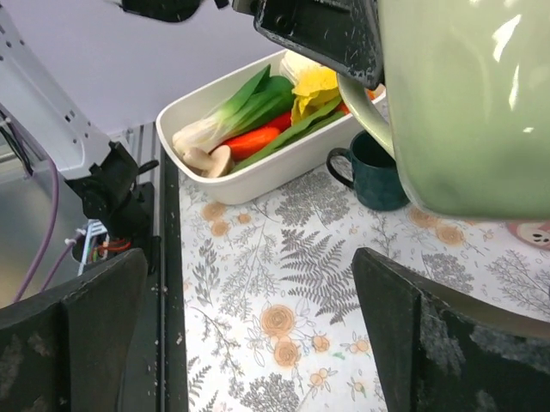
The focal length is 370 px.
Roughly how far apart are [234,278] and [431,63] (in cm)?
42.1

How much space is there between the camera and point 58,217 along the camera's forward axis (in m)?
0.64

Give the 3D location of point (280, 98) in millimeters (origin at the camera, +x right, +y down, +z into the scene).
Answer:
(8, -186, 646)

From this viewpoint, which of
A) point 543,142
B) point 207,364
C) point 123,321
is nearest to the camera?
point 543,142

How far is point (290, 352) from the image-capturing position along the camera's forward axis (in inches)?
16.08

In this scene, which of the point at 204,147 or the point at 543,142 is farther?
the point at 204,147

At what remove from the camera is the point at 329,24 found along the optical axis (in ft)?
0.55

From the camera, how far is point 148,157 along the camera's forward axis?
2.335ft

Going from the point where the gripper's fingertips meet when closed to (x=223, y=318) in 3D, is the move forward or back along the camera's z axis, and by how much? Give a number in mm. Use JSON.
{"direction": "forward", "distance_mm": 301}

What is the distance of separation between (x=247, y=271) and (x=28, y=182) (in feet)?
1.82

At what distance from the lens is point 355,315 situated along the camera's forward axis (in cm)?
42.5

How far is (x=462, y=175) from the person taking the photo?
3.93 inches

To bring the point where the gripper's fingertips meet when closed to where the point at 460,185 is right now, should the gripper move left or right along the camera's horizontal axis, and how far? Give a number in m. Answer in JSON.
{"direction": "right", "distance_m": 0.060}

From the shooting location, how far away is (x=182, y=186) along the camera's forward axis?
63.4 cm

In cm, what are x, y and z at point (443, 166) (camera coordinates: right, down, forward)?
(4.5, -1.1, 10.3)

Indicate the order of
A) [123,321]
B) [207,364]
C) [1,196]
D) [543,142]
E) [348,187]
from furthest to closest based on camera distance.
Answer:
[1,196] > [348,187] > [207,364] > [123,321] > [543,142]

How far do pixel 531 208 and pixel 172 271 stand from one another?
0.48 m

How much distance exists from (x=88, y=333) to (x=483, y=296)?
0.43 meters

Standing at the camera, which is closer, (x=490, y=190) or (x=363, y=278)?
(x=490, y=190)

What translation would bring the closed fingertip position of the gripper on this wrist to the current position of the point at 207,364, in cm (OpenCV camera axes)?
(-6.6, 16.0, 26.6)

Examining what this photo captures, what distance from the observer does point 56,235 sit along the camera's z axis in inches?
23.95

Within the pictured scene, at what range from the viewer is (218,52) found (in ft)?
2.39

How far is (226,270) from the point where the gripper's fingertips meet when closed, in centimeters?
36.0

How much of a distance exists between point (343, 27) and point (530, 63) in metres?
0.09

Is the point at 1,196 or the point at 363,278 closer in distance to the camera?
the point at 363,278

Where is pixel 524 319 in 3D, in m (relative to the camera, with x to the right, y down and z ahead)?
(0.051, 0.023, 0.079)

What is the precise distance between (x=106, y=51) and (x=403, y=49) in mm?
719
